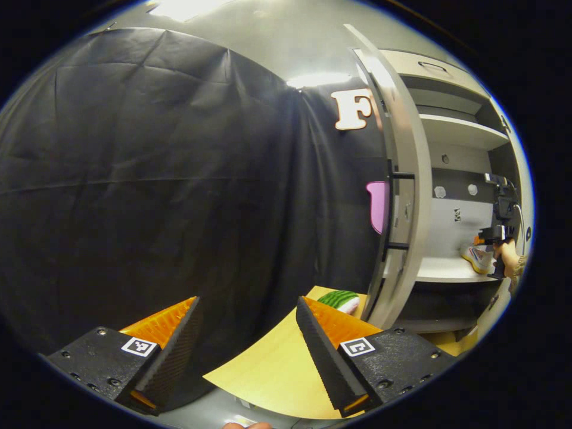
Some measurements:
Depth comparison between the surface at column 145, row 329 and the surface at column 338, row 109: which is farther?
The surface at column 338, row 109 is farther.
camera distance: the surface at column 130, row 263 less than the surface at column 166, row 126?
Yes.
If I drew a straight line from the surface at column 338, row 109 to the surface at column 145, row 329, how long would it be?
Just about 1229 mm.
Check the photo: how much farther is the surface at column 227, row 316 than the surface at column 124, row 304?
Something like 327 mm.
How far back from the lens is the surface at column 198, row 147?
It's roughly 419 mm from the lens.
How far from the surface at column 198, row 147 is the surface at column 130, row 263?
About 356 mm.
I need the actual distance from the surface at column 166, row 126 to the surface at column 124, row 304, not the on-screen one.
My estimate is 479 mm.
